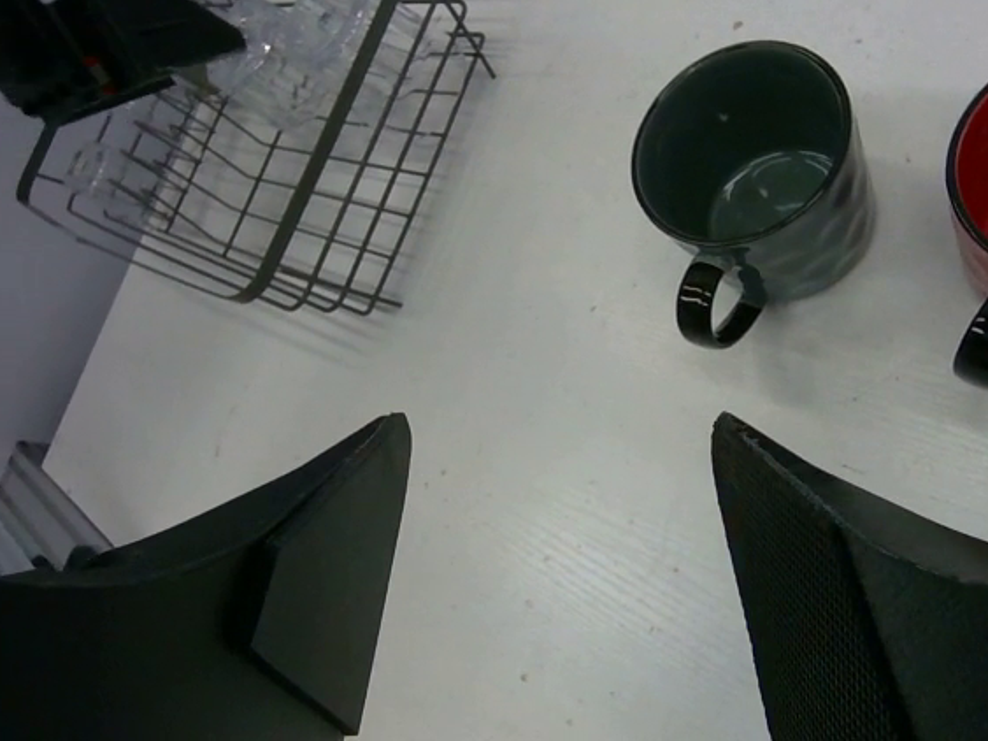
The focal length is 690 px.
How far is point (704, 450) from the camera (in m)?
0.336
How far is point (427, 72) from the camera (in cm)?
52.5
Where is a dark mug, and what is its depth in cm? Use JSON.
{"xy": [750, 171], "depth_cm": 34.6}
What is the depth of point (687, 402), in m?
0.347
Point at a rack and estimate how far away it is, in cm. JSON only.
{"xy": [290, 222], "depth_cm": 37.2}
